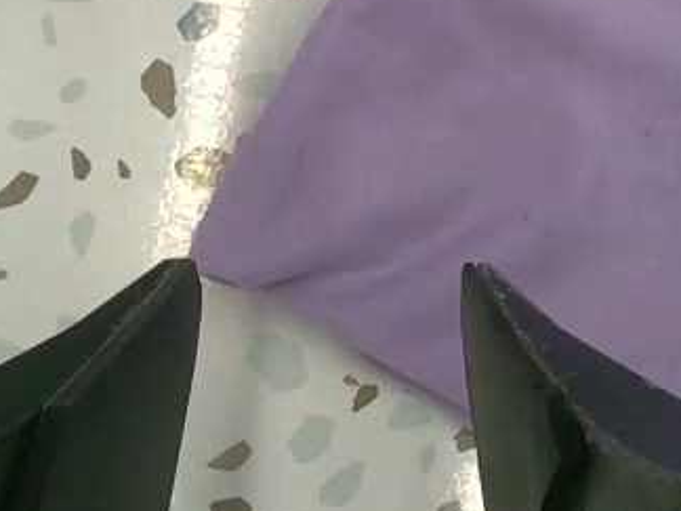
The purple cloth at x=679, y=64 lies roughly 0.16 metres from the fingertips.
